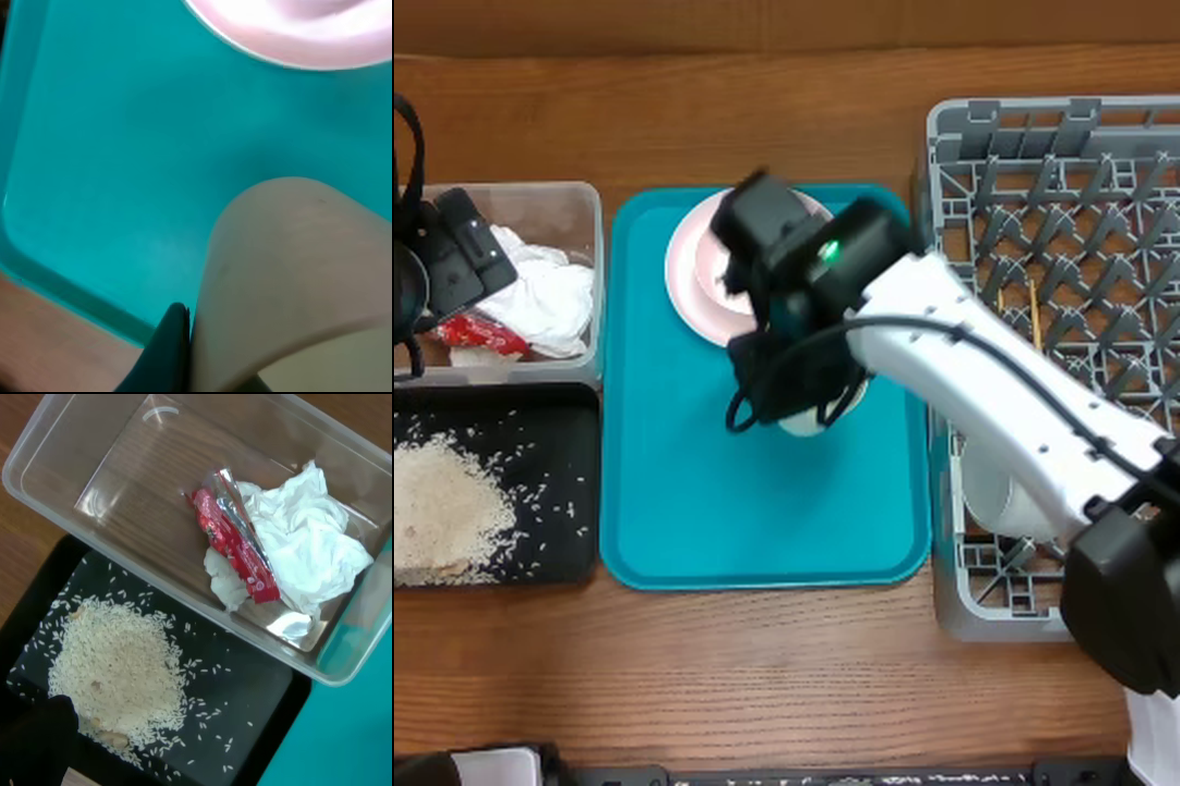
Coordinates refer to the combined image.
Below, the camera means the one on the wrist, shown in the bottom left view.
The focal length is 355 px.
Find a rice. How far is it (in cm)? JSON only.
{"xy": [121, 672], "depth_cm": 35.3}
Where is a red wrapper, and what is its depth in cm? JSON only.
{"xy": [235, 536], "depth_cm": 32.3}
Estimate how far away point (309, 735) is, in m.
0.36
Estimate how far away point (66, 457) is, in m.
0.31
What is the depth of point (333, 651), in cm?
34.1
